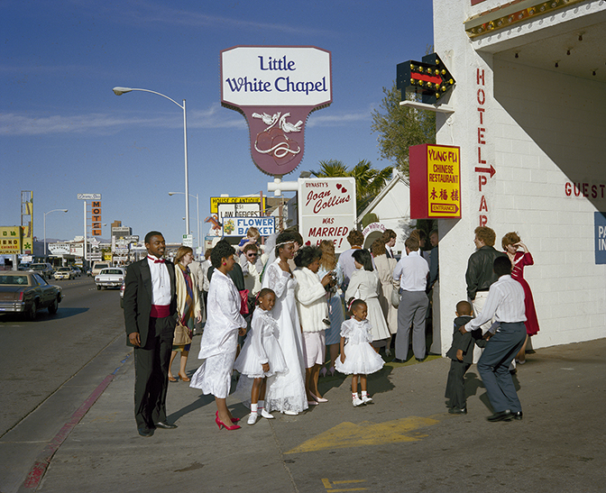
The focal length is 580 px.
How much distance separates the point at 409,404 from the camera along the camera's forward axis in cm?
664

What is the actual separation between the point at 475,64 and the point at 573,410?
534cm

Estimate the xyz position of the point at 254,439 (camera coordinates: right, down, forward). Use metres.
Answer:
(-0.47, 1.86, 5.58)

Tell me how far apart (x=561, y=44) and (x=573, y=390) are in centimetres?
526

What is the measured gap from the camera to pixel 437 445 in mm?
5121

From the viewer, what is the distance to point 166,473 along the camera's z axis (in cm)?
476

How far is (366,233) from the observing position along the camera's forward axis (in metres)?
16.6

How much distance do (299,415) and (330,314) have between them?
202 centimetres

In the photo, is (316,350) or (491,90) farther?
(491,90)

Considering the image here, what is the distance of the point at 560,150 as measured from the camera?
33.7 feet

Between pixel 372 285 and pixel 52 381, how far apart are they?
17.5ft

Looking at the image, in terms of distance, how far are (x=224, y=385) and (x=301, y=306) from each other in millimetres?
1392

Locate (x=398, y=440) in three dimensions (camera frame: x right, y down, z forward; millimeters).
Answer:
(880, 1793, 5340)

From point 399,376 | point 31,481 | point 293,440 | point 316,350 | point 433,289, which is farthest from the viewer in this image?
point 433,289

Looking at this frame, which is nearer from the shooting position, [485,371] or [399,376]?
[485,371]

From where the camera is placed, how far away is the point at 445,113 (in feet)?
29.5

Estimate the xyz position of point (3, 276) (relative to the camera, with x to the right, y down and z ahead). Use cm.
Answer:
(-989, 98, 1905)

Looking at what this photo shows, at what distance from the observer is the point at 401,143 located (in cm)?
2412

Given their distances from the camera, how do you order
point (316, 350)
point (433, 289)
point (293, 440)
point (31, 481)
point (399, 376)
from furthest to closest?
point (433, 289), point (399, 376), point (316, 350), point (293, 440), point (31, 481)

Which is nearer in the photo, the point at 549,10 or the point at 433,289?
the point at 549,10

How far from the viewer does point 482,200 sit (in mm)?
8953

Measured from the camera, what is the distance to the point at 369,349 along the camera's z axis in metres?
6.62

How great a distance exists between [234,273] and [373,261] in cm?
240
